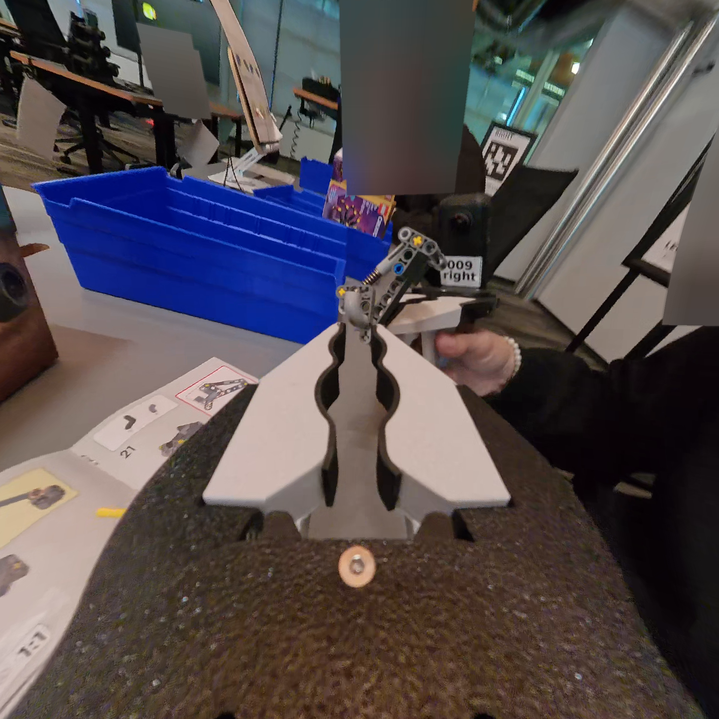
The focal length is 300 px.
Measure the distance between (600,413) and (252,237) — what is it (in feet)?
1.71

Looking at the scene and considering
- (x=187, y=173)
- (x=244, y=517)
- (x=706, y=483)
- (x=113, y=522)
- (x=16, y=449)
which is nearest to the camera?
(x=244, y=517)

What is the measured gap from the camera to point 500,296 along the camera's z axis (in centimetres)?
355.3

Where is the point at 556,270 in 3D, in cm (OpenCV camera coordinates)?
(227.6, -103.1, 348.2)

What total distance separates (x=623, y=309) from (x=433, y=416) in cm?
334.8

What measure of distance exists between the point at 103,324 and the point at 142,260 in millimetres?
75

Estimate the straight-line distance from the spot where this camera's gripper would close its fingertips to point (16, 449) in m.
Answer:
0.24

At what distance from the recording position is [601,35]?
2730 millimetres

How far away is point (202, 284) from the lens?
0.33 meters

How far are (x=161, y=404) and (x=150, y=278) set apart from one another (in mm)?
160

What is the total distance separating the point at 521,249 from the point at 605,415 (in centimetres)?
405.2

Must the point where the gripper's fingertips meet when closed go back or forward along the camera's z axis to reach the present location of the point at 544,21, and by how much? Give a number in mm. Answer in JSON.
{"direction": "forward", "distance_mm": 3509}

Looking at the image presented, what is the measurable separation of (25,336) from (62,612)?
0.19 metres

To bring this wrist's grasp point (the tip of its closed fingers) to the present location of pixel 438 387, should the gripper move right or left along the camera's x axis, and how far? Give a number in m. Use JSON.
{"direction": "right", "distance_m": 0.025}

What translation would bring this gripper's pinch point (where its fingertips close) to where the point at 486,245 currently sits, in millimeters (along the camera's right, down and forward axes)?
(117, -90, 125)

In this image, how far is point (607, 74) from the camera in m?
2.80

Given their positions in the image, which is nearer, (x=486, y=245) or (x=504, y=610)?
(x=504, y=610)

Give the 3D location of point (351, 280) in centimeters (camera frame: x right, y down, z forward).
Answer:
(-1.7, -16.8, 64.4)

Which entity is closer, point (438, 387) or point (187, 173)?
point (438, 387)

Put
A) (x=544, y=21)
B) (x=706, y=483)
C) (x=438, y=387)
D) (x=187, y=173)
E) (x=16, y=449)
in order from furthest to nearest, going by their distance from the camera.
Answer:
(x=544, y=21), (x=187, y=173), (x=706, y=483), (x=16, y=449), (x=438, y=387)

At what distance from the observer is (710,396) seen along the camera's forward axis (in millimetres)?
275

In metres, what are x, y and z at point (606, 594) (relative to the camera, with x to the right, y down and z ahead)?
(0.041, 0.039, 0.050)

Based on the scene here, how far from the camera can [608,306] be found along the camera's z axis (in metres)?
0.81

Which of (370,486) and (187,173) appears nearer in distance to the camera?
(370,486)

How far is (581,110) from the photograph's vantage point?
2956 millimetres

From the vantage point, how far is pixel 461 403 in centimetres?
8.9

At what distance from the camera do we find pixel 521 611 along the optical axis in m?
0.04
